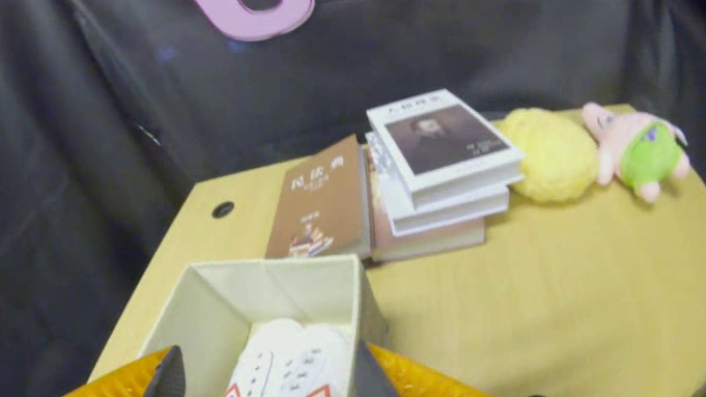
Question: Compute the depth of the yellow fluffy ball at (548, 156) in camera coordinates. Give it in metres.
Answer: 0.435 metres

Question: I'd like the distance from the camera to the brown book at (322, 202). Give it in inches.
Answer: 21.1 inches

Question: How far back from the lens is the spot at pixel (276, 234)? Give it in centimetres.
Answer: 54.6 centimetres

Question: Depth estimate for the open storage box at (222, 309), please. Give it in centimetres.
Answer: 36.9 centimetres

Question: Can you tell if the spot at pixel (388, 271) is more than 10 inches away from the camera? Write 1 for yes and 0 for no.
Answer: 1

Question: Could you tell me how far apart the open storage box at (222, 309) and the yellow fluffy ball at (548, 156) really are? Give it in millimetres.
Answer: 504 millimetres

